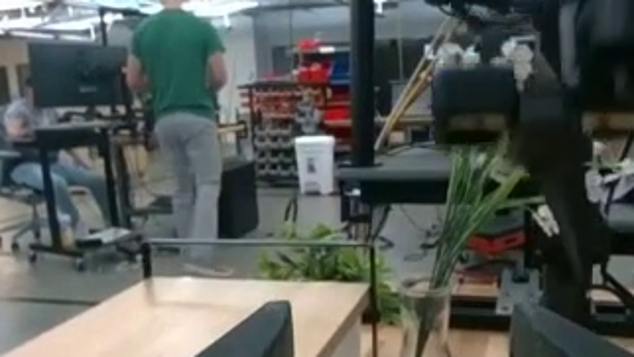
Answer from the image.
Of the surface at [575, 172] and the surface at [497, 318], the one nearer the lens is the surface at [575, 172].
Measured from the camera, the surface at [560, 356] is 8 cm away.
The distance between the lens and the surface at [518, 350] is 10 cm.
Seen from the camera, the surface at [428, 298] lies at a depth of 51 cm.
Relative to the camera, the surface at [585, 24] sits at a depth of 28 cm.
